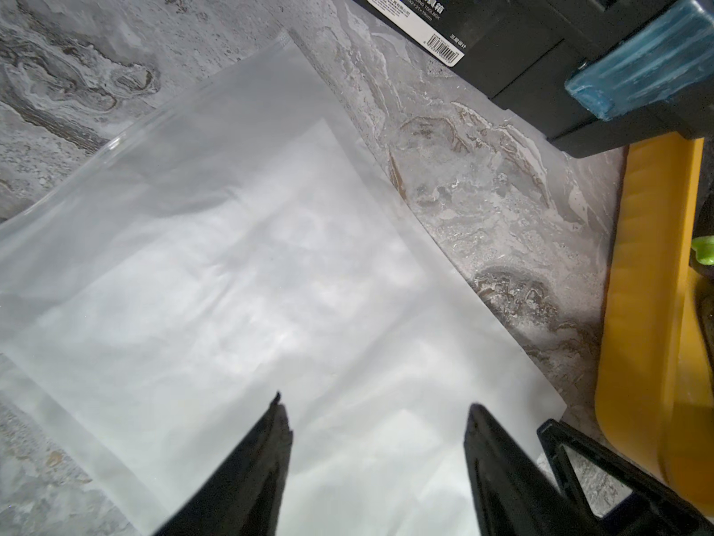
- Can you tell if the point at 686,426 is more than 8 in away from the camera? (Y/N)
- Y
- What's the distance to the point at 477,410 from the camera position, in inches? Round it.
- 4 in
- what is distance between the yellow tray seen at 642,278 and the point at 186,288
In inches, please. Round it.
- 14 in
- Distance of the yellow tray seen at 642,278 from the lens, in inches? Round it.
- 9 in
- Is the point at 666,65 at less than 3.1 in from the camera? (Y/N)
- N
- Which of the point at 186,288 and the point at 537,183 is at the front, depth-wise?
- the point at 186,288
